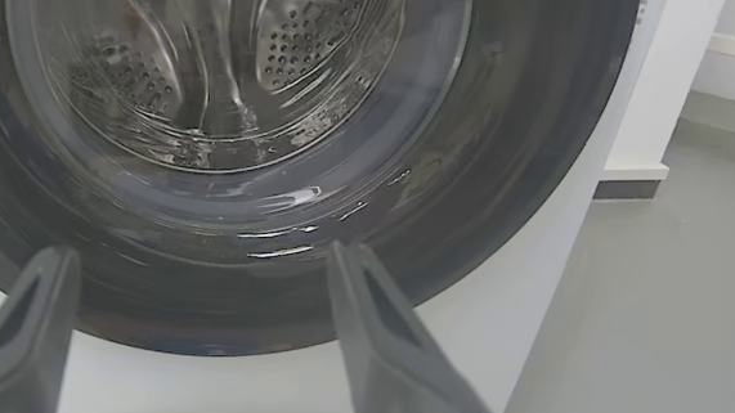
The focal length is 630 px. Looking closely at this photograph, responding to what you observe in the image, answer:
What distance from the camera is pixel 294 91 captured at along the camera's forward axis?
0.495 metres

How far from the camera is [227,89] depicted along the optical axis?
0.478m

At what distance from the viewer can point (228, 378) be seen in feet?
1.808

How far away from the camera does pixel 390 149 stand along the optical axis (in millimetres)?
498

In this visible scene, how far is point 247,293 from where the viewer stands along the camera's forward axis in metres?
0.467

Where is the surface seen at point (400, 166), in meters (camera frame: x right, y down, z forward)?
(0.022, -0.029, 0.487)

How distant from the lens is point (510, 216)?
0.490m

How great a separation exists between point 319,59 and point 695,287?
897 millimetres

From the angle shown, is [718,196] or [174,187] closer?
[174,187]

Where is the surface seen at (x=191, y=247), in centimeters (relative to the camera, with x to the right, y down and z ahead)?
(-12.9, 3.1, 45.0)

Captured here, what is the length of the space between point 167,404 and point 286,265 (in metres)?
0.197

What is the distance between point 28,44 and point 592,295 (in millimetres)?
928

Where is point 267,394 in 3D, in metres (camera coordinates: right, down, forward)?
(-0.093, 0.174, 0.575)

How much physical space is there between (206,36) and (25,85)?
5.25 inches

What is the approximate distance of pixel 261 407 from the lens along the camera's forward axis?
0.582m

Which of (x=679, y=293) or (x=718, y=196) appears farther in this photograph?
(x=718, y=196)

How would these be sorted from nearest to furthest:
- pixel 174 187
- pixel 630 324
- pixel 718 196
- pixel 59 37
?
pixel 59 37 < pixel 174 187 < pixel 630 324 < pixel 718 196

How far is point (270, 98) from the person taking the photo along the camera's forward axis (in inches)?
19.33

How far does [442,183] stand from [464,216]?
30 millimetres

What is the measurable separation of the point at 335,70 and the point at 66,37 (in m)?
0.200

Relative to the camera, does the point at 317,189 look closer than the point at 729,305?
Yes

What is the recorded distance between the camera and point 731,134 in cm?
169.0

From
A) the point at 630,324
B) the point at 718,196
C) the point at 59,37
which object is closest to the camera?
the point at 59,37
